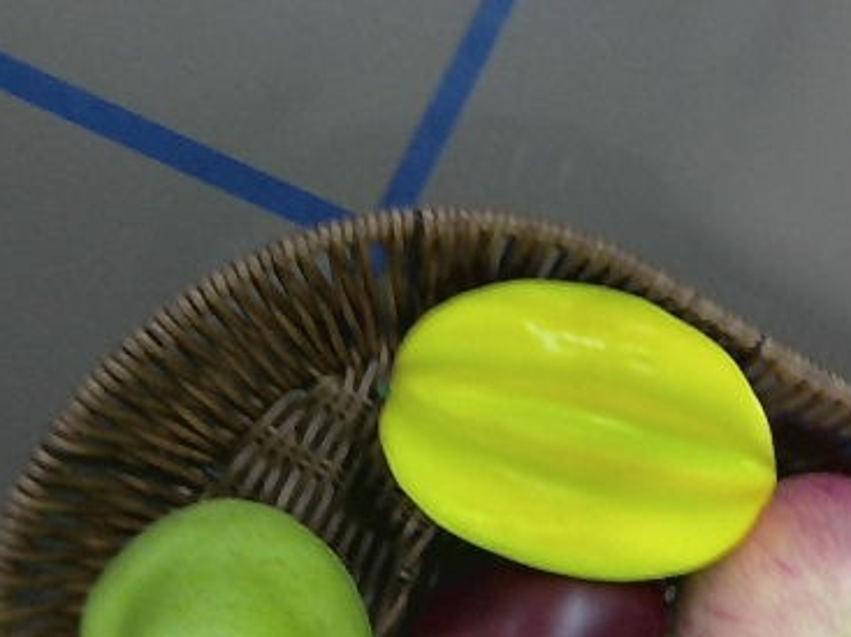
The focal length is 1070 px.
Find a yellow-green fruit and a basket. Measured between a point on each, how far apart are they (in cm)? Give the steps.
Yellow-green fruit: pixel (576, 432), depth ≈ 24.5 cm
Basket: pixel (239, 392), depth ≈ 27.9 cm
Difference across the image ≈ 8.4 cm
Depth difference = 27.9 - 24.5 = 3.4 cm
Distance = sqrt(difference across the image^2 + depth difference^2) = sqrt(8.4^2 + 3.4^2) = 9.1 cm
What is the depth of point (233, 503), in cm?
25.4
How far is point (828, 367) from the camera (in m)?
0.343
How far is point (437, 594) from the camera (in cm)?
26.6
